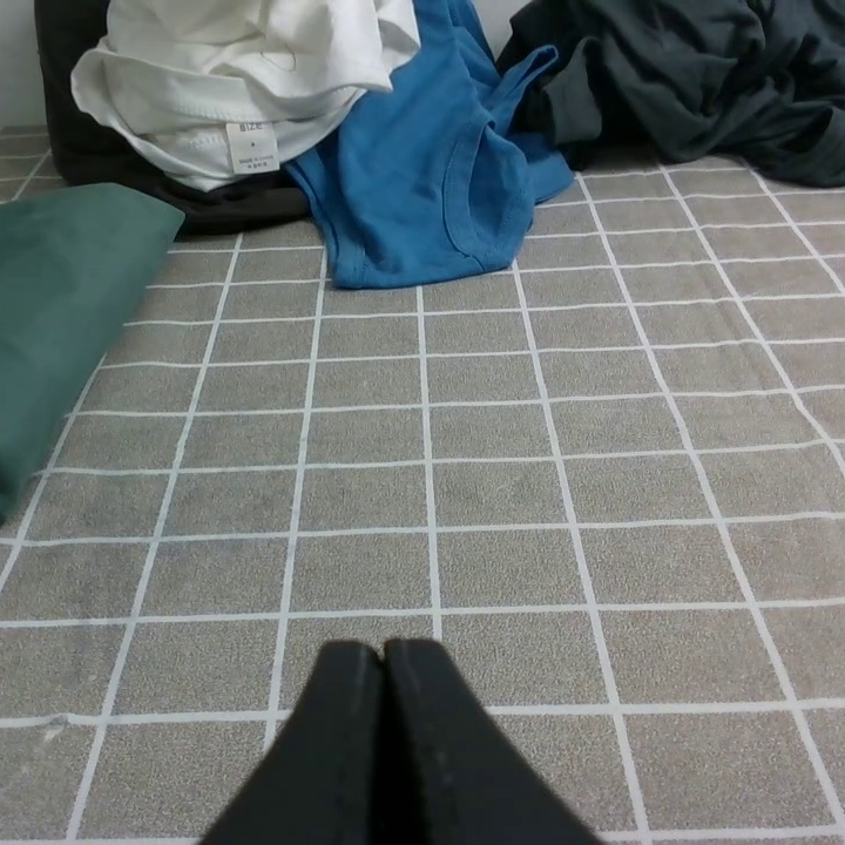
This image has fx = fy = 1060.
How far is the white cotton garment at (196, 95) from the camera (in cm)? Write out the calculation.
Actual size ≈ 16.4 cm
Opposite edges: (74, 95), (362, 95)
Size in the image = 362 - 74 = 288 px
Depth = focal length × actual size / size in the image = 1060 × 16.4 / 288 = 60.4 cm
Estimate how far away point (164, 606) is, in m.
0.35
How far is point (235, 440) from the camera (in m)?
0.43
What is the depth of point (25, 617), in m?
0.35
